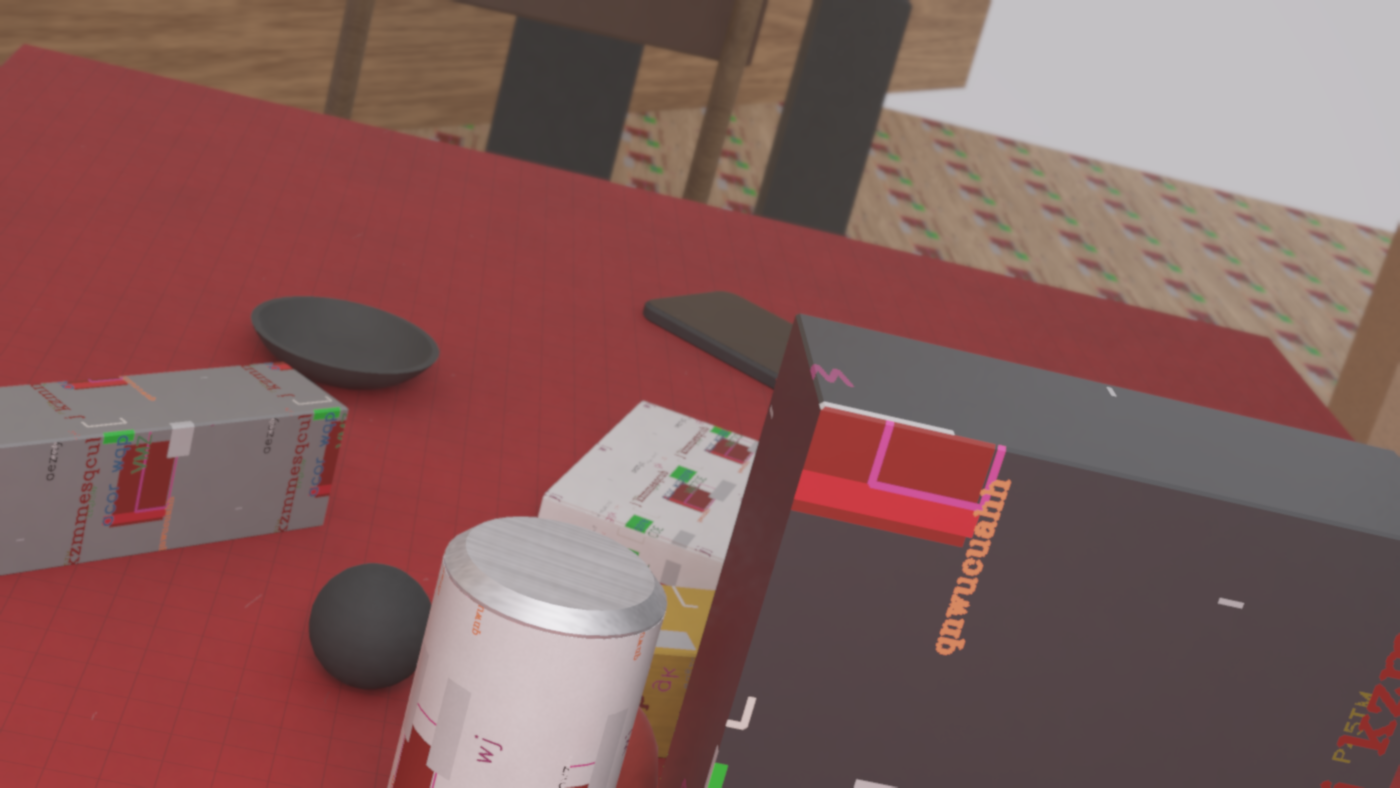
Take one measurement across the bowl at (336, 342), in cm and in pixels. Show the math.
Actual size ≈ 7.6 cm
Endpoints: (253, 324), (432, 364)
Apparent size = √((432 - 253)² + (364 - 324)²) = 183 px
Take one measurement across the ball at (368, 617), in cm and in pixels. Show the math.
Actual size ≈ 3.9 cm
Endpoints: (352, 686), (381, 564)
Apparent size = √((381 - 352)² + (686 - 564)²) = 125 px
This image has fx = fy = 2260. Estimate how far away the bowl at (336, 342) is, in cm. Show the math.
Depth = focal length × actual size / apparent size = 2260 × 7.6 / 183 = 93.9 cm
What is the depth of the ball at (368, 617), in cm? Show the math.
Depth = focal length × actual size / apparent size = 2260 × 3.9 / 125 = 70.5 cm
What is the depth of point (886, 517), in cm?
49.2
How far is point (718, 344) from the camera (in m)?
1.086
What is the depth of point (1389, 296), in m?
3.651
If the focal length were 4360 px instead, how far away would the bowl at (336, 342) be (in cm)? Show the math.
Depth = focal length × actual size / apparent size = 4360 × 7.6 / 183 = 181.1 cm
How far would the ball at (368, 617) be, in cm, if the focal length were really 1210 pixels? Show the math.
Depth = focal length × actual size / apparent size = 1210 × 3.9 / 125 = 37.8 cm
